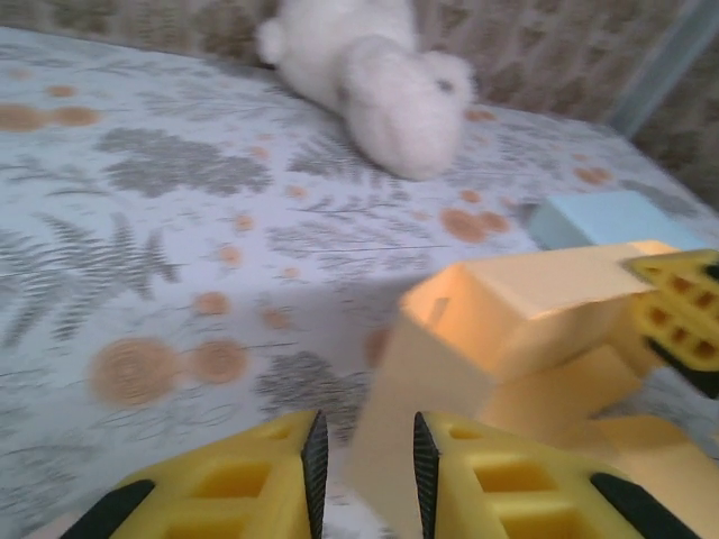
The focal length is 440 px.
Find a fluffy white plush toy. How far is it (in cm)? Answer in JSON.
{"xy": [348, 55], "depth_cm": 37.4}
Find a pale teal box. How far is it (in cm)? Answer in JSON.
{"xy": [567, 221], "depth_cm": 39.2}
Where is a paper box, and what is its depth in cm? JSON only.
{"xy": [502, 341], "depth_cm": 17.0}
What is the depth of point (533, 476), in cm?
6.9
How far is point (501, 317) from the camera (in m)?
0.167
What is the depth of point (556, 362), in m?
0.303
